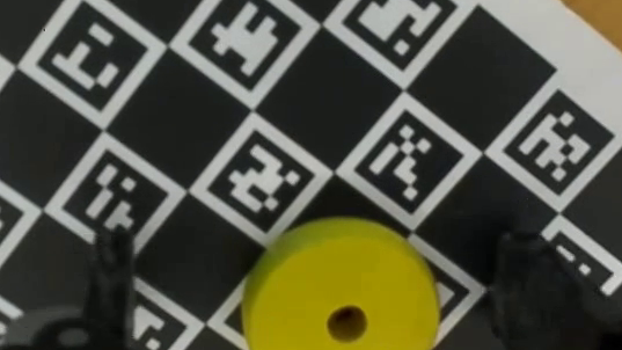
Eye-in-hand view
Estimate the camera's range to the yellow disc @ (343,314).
6.7 inches
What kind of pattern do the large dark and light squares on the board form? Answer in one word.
Checkerboard
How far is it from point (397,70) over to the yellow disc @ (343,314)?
1.9 inches
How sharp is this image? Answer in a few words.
Somewhat blurry and soft
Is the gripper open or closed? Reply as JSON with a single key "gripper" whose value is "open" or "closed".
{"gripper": "open"}
